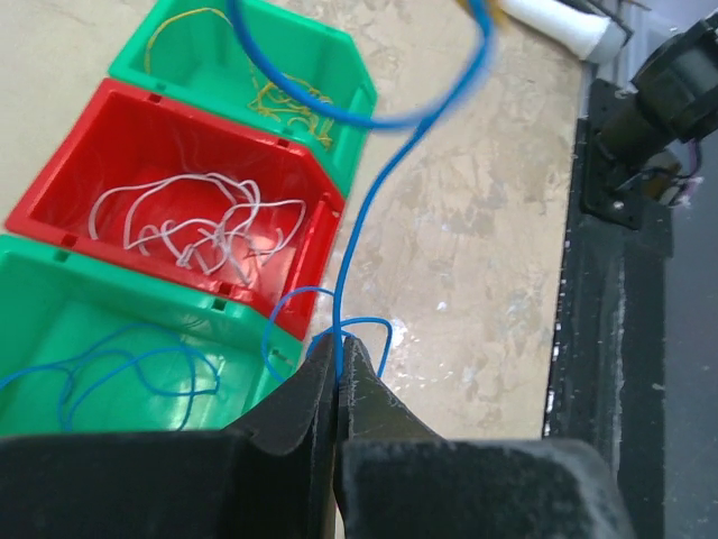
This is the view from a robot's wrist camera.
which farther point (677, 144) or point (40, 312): point (677, 144)
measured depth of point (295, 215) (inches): 15
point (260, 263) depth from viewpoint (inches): 14
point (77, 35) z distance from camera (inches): 15
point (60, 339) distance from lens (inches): 11
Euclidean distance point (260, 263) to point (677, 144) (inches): 19
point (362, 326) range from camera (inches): 14
